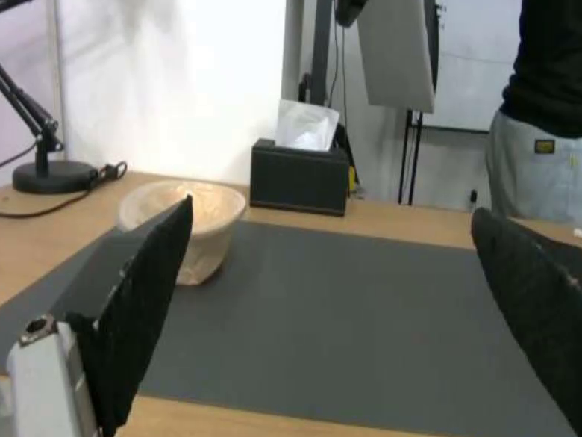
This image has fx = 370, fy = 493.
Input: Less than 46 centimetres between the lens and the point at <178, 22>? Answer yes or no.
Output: no
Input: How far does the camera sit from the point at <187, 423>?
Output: 28.6 centimetres
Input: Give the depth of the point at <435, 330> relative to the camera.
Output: 41.4 centimetres
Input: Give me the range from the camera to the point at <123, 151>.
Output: 89.4 centimetres
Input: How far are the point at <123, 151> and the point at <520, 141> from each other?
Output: 112.3 centimetres
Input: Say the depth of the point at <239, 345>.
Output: 37.0 centimetres
